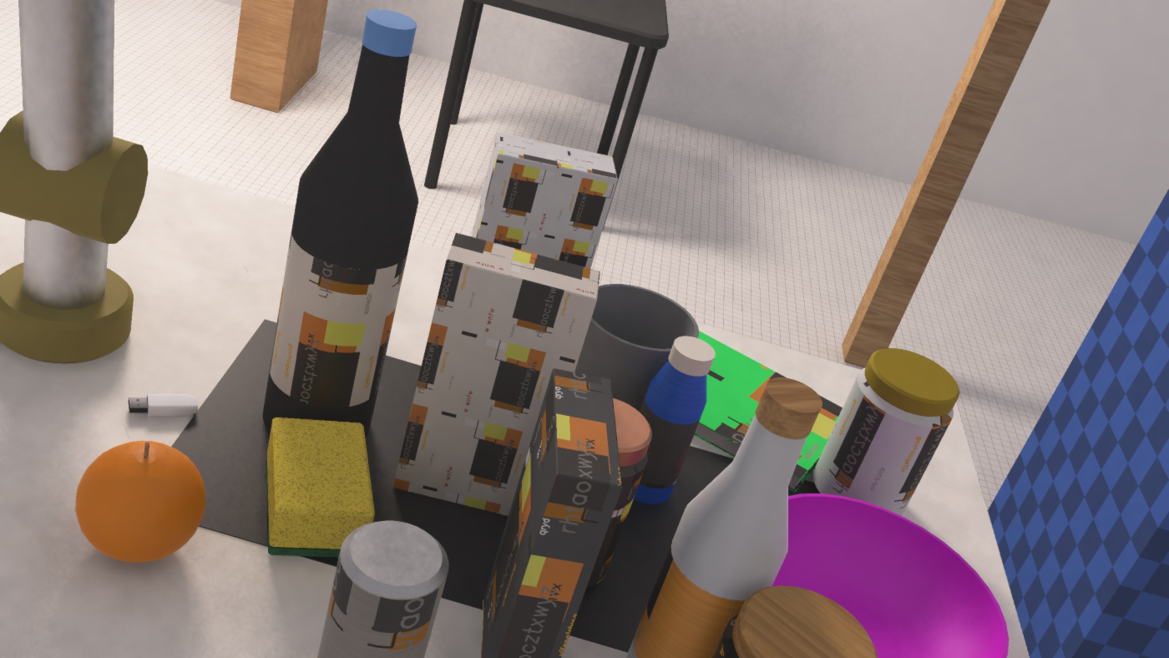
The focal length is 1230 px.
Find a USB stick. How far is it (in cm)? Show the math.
Pixel: (164, 405)
Endpoints: (129, 405), (197, 405)
Size in pixels = 197 − 129 = 68 px
True size ≈ 4.4 cm
Depth = focal length × true size / size in pixels = 1230 × 4.4 / 68 = 79.6 cm
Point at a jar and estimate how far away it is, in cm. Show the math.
Pixel: (888, 430)
Endpoints: (842, 410), (933, 453)
Size in pixels = √((933 − 842)² + (453 − 410)²) = 101 px
True size ≈ 7.3 cm
Depth = focal length × true size / size in pixels = 1230 × 7.3 / 101 = 88.9 cm
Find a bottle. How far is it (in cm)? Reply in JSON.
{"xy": [674, 415], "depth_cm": 85.6}
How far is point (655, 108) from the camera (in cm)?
341.3
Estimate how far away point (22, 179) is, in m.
0.795
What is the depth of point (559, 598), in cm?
64.5
